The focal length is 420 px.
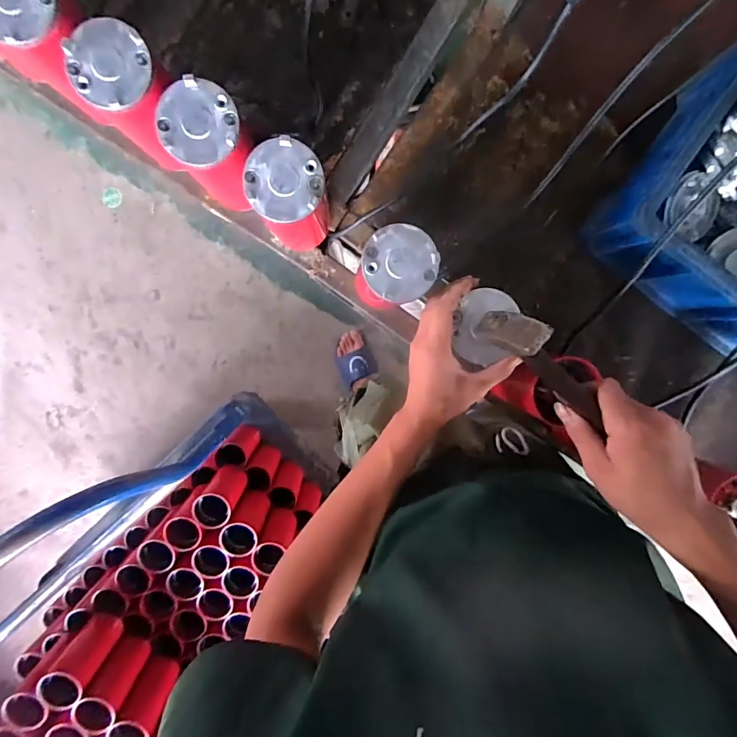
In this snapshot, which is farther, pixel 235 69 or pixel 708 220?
pixel 235 69

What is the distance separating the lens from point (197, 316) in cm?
139.2

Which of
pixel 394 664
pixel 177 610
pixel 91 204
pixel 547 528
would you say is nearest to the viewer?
pixel 394 664

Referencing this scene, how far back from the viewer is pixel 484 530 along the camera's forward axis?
0.36 m

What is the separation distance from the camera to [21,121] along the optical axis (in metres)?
1.31

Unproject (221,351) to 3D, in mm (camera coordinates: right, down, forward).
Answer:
(-501, -59, 1429)

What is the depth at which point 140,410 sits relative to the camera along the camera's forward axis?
144.3 cm

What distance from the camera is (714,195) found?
0.47 meters

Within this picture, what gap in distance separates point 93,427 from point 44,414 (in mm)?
161

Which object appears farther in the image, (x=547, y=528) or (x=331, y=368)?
(x=331, y=368)

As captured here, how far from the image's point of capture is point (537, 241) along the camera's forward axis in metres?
0.58

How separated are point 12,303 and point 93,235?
0.33 meters

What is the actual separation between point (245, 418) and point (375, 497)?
0.78m

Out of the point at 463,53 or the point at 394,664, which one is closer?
the point at 394,664

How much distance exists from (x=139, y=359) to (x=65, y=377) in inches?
10.17

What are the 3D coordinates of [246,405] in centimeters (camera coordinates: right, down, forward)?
(-33.4, 10.2, 115.1)

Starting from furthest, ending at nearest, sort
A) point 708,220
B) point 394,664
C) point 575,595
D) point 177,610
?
point 177,610 > point 708,220 > point 575,595 > point 394,664

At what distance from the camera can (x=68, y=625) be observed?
3.002 ft

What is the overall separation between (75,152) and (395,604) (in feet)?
5.27

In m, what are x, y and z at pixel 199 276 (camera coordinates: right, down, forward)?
(-0.547, -0.297, 1.362)

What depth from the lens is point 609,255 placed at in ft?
1.86

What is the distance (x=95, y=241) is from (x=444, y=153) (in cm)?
127.2

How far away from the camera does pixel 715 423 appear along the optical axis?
2.037 ft
